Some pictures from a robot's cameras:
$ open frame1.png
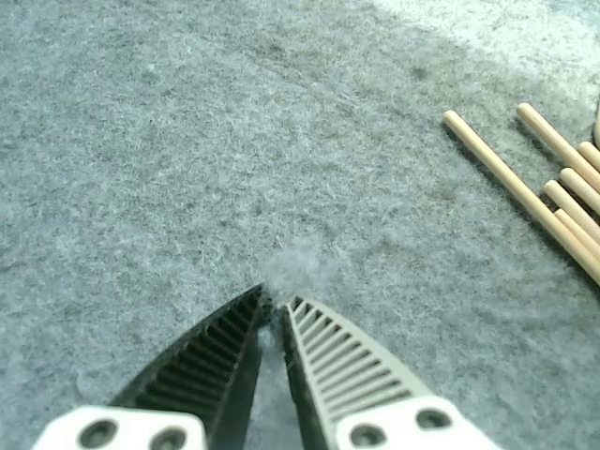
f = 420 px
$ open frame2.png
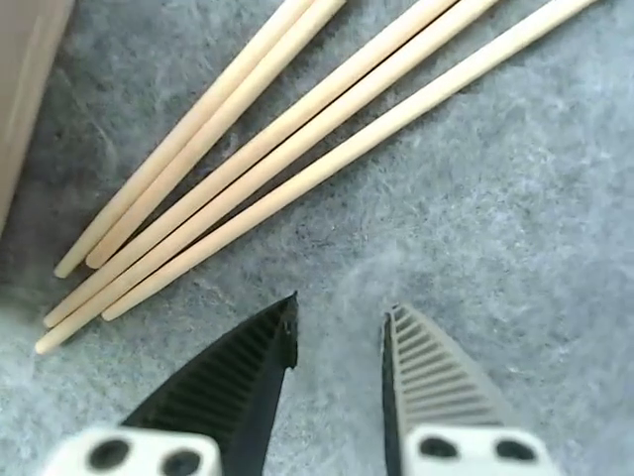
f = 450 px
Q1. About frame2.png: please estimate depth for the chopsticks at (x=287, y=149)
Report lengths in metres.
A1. 0.124m

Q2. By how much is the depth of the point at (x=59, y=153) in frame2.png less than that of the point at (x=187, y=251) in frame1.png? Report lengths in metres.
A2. 0.027m

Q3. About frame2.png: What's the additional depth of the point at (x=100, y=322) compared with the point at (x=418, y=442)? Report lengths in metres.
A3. 0.084m

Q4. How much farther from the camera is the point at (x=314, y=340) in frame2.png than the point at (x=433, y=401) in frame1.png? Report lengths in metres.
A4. 0.068m

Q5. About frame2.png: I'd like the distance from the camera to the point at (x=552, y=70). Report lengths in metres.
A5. 0.113m

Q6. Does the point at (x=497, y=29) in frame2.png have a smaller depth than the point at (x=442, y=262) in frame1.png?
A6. Yes

